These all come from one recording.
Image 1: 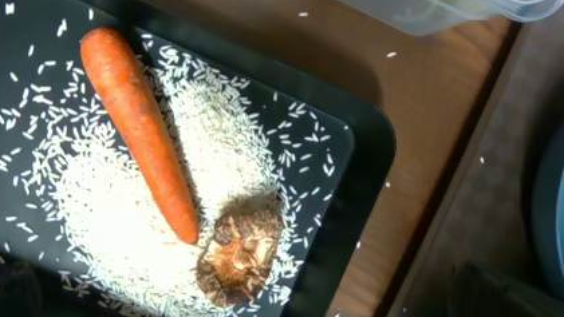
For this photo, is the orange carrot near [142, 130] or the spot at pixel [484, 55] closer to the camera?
orange carrot near [142, 130]
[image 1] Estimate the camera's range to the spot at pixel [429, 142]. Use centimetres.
29.8
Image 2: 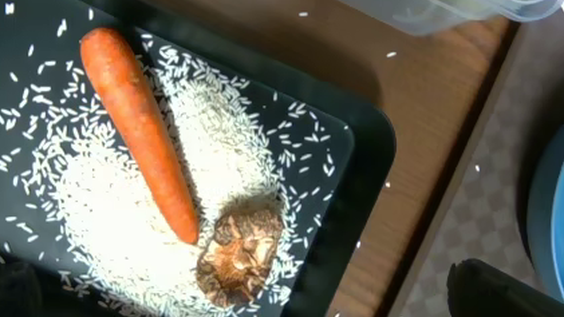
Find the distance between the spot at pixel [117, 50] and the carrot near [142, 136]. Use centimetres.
5.0
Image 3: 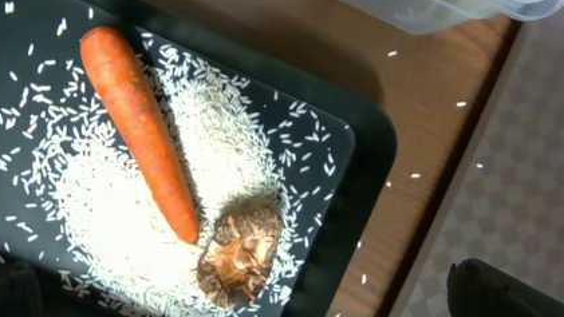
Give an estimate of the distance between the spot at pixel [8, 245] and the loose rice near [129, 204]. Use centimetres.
7.6
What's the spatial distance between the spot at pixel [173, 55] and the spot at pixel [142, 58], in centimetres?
1.9
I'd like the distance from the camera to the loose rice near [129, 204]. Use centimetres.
26.1
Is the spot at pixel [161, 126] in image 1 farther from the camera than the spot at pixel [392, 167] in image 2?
No.
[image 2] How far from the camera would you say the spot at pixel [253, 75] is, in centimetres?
26.7
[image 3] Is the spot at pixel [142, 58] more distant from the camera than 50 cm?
No.
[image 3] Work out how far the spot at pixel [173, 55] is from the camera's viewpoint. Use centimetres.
26.0
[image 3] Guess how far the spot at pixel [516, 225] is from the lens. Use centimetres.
30.7
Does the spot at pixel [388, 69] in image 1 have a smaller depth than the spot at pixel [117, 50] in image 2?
No.
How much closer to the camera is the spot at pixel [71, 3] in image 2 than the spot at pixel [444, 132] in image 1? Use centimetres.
5.0
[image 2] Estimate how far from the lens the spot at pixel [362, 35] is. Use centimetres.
28.5
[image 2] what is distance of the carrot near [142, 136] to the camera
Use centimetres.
24.1
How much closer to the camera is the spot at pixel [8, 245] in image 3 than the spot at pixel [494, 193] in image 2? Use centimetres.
5.4
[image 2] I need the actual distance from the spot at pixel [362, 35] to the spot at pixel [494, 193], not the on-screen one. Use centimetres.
13.9
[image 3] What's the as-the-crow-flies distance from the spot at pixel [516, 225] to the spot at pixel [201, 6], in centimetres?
25.3
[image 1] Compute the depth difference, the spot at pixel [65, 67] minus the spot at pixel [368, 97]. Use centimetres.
-3.8
